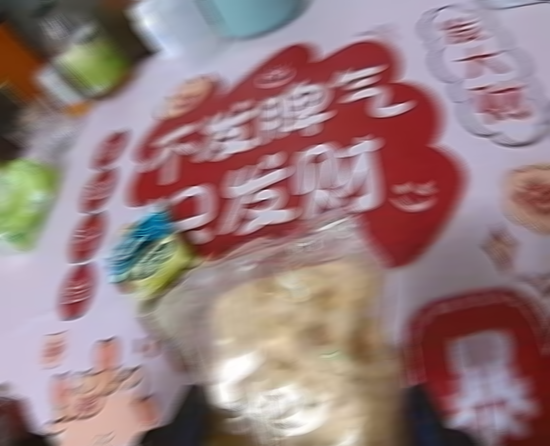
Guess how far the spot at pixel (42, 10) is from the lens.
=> roughly 45.1 cm
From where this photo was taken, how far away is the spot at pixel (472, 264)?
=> roughly 24.2 cm
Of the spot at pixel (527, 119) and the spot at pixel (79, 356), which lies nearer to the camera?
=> the spot at pixel (527, 119)
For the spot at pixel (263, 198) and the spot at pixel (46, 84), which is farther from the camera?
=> the spot at pixel (46, 84)
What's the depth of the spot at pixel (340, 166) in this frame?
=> roughly 32.7 cm
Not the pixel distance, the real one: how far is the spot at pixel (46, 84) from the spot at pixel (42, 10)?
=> roughly 12.8 cm
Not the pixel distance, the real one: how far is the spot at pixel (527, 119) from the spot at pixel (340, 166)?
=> roughly 16.2 cm
